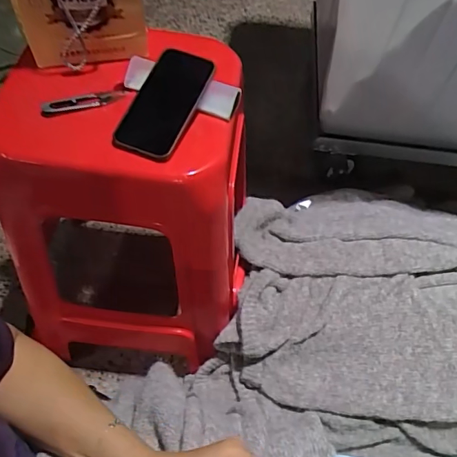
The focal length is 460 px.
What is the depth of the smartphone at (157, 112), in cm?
57.1
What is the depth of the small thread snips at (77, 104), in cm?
58.2
